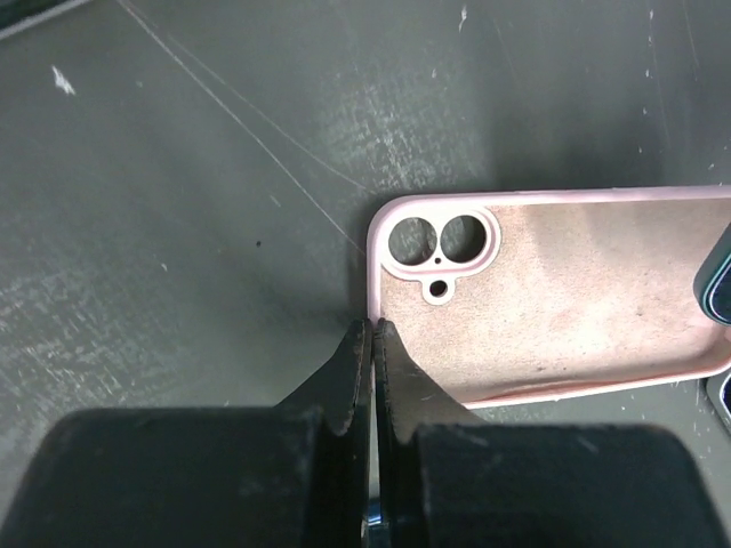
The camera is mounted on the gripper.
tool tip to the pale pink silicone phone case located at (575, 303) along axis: 0.022 m.
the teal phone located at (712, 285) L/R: Right.
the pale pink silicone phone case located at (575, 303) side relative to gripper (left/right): Right.
